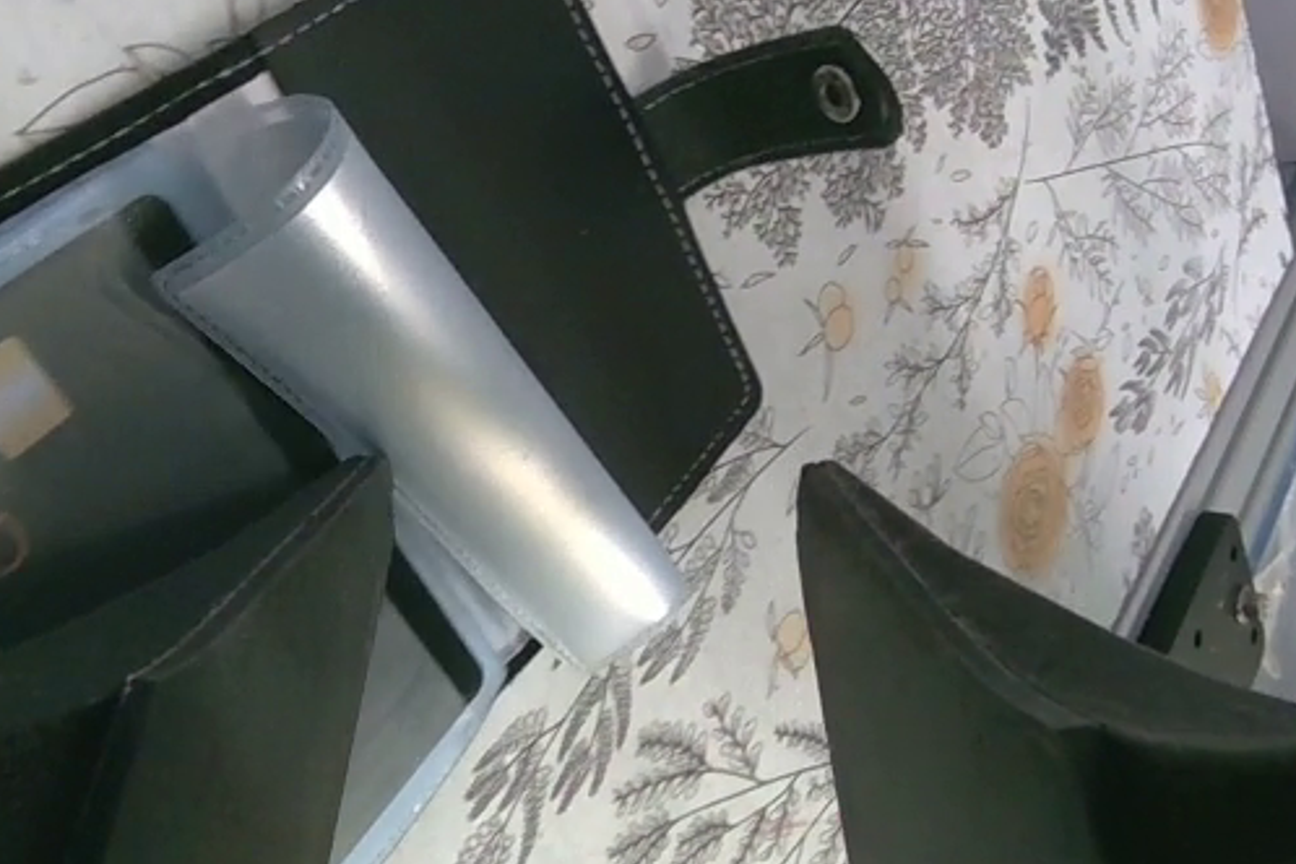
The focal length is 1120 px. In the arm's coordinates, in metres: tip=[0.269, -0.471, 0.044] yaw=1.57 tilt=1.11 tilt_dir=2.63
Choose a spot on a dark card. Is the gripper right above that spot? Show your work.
Dark card: pixel (58, 446)
Spot straight below the gripper: (551, 470)
Offset right in the picture ≈ -0.061 m
Offset up in the picture ≈ 0.006 m
Picture right, in the arm's axes = (cos(yaw), sin(yaw)) = (cos(1.57), sin(1.57)) = (0.001, 1.000)
Picture up, in the arm's axes = (-sin(yaw), cos(yaw)) = (-1.000, 0.001)
Move = offset right × picture right + offset up × picture up = -0.061 × (0.001, 1.000) + 0.006 × (-1.000, 0.001) = (-0.006, -0.061) m
New position = tip + move = (0.269, -0.471) + (-0.006, -0.061) = (0.263, -0.532) m
Length of the move = √((-0.006)² + (-0.061)²) = 0.061 m
Lined up (within 0.02 m)? 0.061 ≥ 0.02, so no
